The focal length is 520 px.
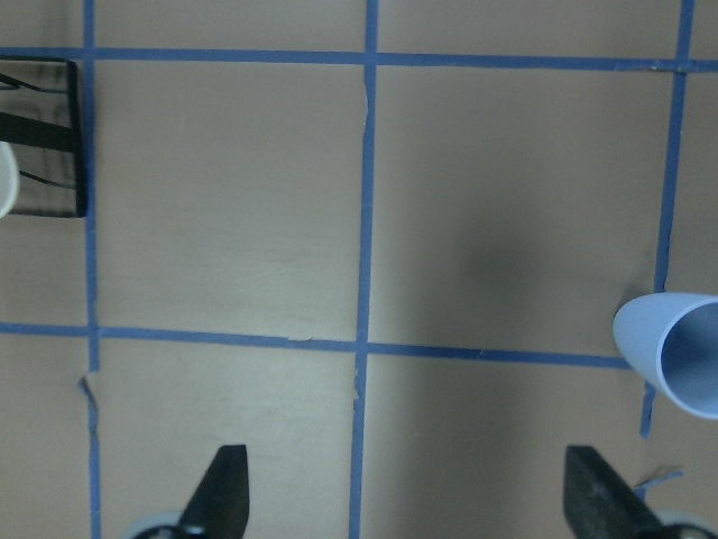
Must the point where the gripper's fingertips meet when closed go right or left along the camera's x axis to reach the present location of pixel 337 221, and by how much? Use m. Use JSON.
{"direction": "left", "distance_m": 0.033}

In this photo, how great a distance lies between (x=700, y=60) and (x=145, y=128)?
0.452 meters

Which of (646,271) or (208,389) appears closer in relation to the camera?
(646,271)

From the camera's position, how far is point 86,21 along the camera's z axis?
438mm

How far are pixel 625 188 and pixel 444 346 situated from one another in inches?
7.62

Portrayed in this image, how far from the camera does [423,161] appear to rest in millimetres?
427

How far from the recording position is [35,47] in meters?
0.443

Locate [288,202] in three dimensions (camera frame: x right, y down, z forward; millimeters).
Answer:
(-62, -58, 439)

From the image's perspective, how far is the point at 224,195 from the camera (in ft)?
1.452

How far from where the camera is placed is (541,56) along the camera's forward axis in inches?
16.25

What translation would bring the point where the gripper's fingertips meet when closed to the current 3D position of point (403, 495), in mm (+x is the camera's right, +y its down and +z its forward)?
(24, 138, 294)

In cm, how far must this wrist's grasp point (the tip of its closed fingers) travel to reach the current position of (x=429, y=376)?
28.8

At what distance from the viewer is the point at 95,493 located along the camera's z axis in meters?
0.476

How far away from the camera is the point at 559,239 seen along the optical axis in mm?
425

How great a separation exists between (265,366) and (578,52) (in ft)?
1.194

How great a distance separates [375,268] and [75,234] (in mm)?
264

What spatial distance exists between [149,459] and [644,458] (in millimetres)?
430

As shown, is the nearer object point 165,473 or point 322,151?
point 322,151

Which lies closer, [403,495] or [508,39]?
[508,39]

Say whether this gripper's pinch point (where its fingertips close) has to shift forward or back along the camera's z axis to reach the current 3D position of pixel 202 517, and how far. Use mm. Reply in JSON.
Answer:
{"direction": "back", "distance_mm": 49}

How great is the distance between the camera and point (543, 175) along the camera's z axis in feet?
1.382

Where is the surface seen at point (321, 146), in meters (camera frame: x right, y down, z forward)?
(-0.034, -0.104, 0.433)

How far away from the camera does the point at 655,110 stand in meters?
0.410

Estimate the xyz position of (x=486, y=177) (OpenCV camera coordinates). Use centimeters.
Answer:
(10.1, -7.6, 42.5)

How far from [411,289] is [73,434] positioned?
1.095 feet
